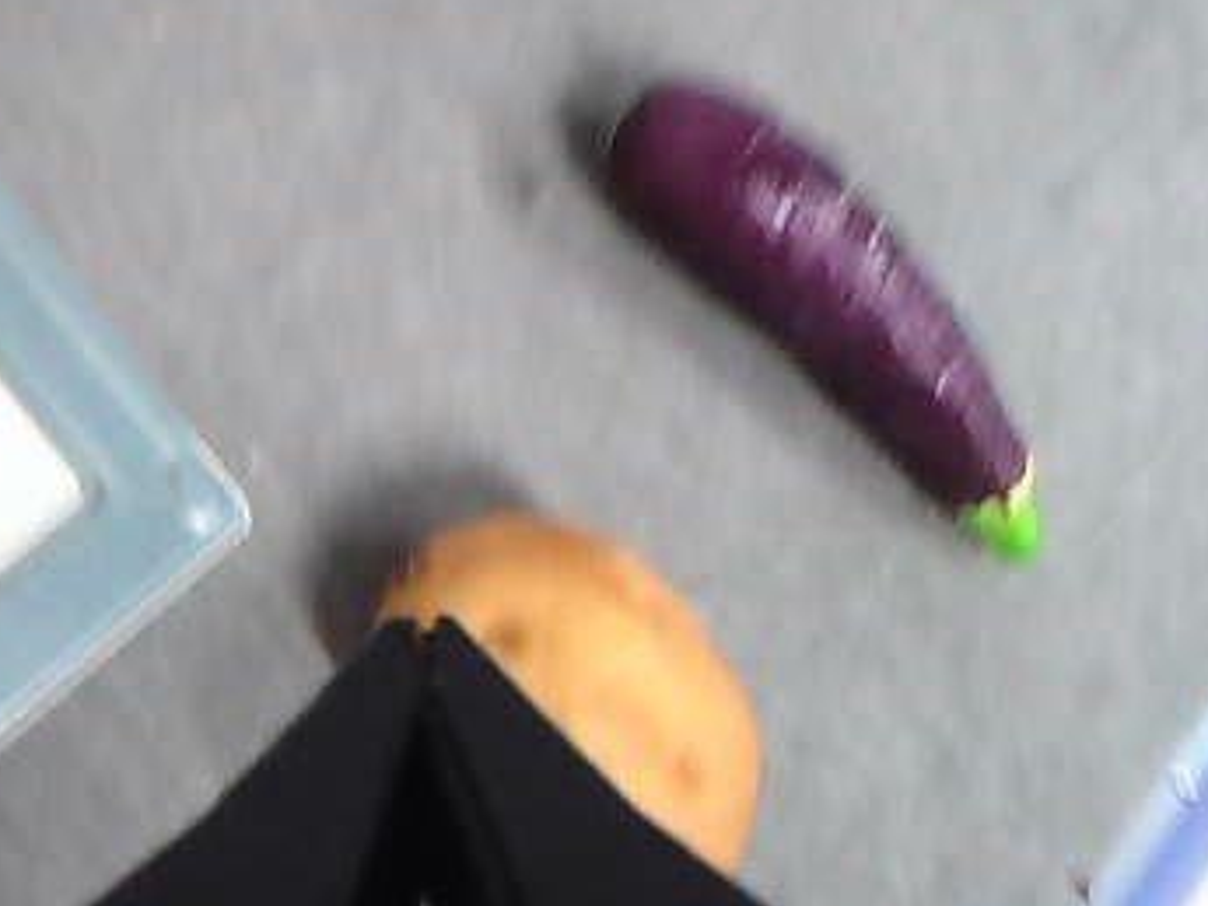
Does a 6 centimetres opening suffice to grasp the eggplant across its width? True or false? True
